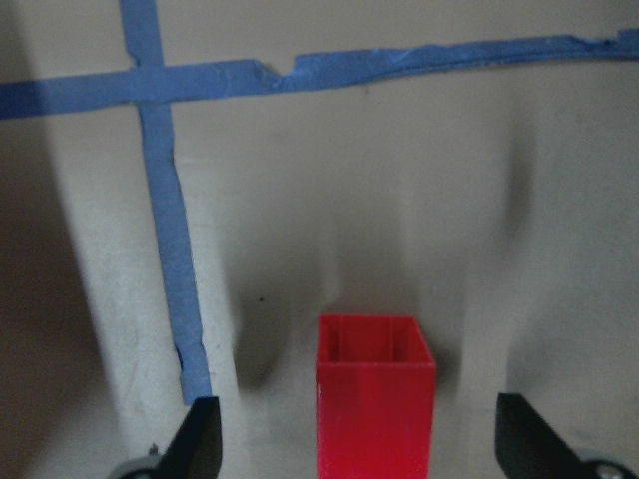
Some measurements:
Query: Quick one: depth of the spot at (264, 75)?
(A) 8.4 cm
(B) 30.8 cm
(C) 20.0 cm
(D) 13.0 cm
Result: (D)
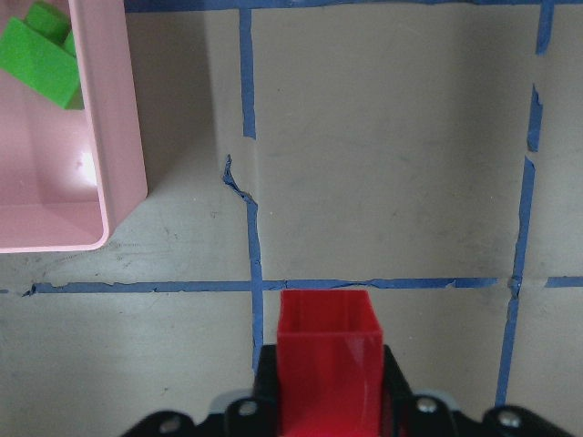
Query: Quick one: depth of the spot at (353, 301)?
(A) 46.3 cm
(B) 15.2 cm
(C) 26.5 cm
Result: (B)
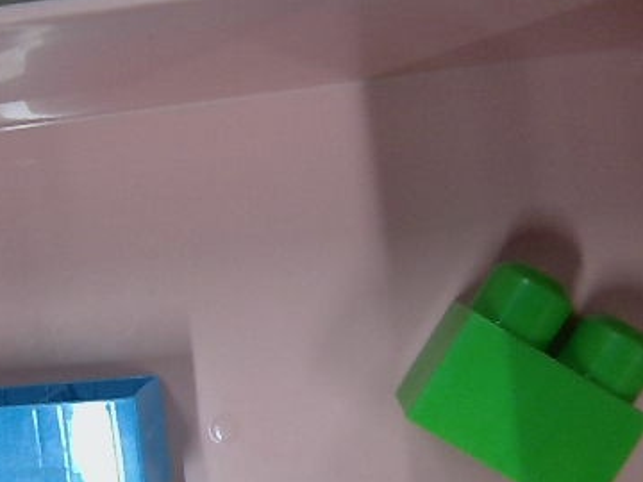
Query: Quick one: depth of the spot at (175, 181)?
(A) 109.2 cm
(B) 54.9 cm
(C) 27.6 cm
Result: (C)
